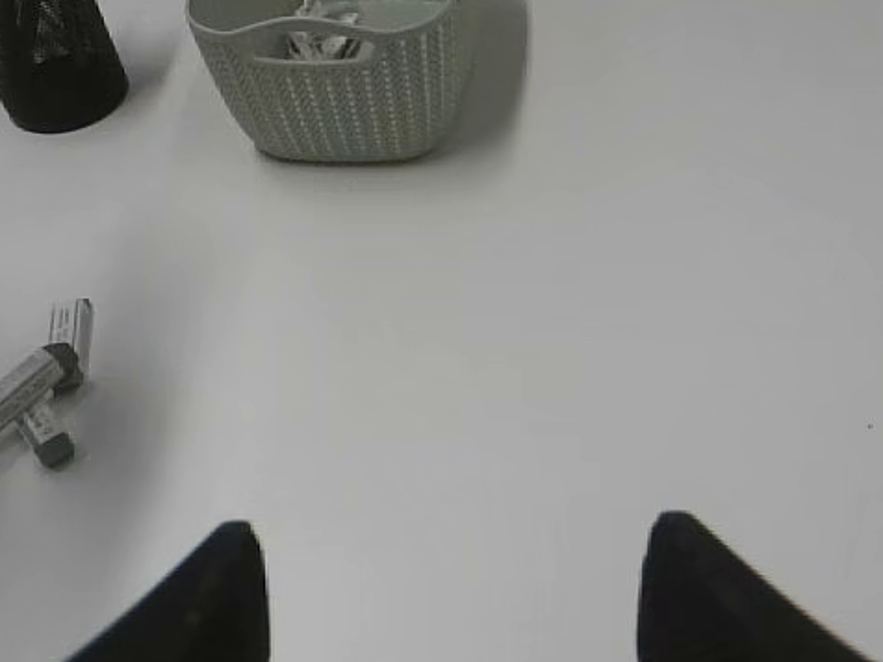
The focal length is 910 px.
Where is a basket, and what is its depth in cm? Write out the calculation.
Position in the image: (381, 106)
Edge pixels: (212, 75), (468, 75)
Apparent size = 468 - 212 = 256 px
Physical size ≈ 14.0 cm
Distance from the camera = focal length × physical size / apparent size = 910 × 14.0 / 256 = 49.8 cm
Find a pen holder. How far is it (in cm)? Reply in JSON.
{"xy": [43, 47], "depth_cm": 54.5}
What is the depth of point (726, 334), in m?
0.430
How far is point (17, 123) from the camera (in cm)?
58.3
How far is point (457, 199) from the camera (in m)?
0.505
